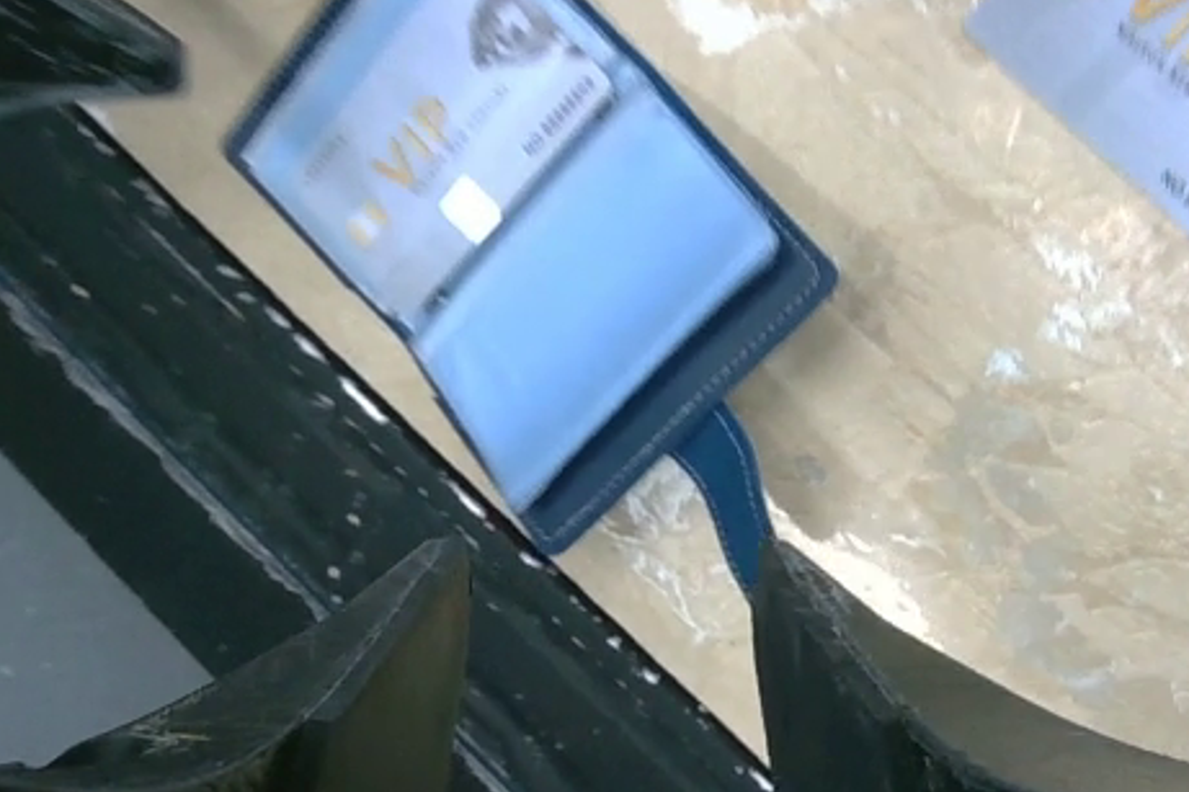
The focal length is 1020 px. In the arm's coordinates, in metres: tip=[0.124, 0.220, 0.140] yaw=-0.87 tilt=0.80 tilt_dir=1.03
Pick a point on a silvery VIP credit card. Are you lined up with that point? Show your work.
Silvery VIP credit card: pixel (475, 96)
Where the gripper would land, going straight down: (745, 462)
Gap right in the image ≈ -0.072 m
Gap up in the image ≈ 0.092 m
Image right, in the arm's axes = (cos(yaw), sin(yaw)) = (cos(-0.87), sin(-0.87)) = (0.645, -0.764)
Image up, in the arm's axes = (-sin(yaw), cos(yaw)) = (0.764, 0.645)
Move = gap right × image right + gap up × image up = -0.072 × (0.645, -0.764) + 0.092 × (0.764, 0.645) = (0.024, 0.114) m
New position = tip + move = (0.124, 0.220) + (0.024, 0.114) = (0.148, 0.334) m
Length of the move = √(0.024² + 0.114²) = 0.116 m
Lined up (within 0.02 m)? 0.116 ≥ 0.02, so no
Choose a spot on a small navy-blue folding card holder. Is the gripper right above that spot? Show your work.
Small navy-blue folding card holder: pixel (579, 264)
Where the gripper would land, going straight down: (745, 462)
Gap right in the image ≈ -0.043 m
Gap up in the image ≈ 0.048 m
Image right, in the arm's axes = (cos(yaw), sin(yaw)) = (cos(-0.87), sin(-0.87)) = (0.645, -0.764)
Image up, in the arm's axes = (-sin(yaw), cos(yaw)) = (0.764, 0.645)
Move = gap right × image right + gap up × image up = -0.043 × (0.645, -0.764) + 0.048 × (0.764, 0.645) = (0.009, 0.064) m
New position = tip + move = (0.124, 0.220) + (0.009, 0.064) = (0.133, 0.284) m
Length of the move = √(0.009² + 0.064²) = 0.065 m
Lined up (within 0.02 m)? 0.065 ≥ 0.02, so no
